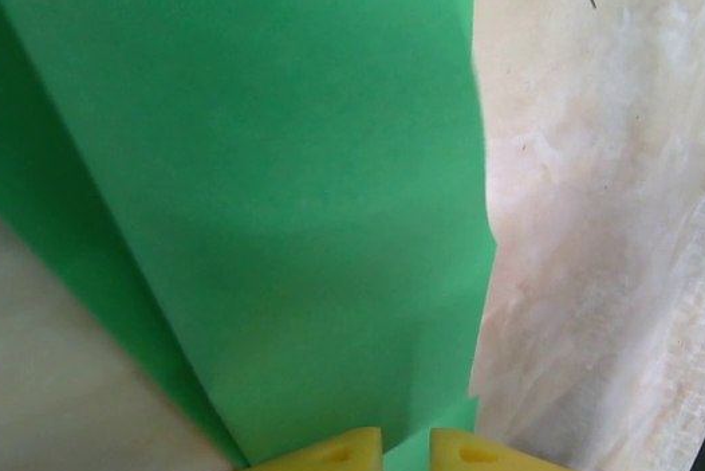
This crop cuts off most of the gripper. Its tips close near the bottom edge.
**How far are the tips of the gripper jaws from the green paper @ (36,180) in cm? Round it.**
approx. 7 cm

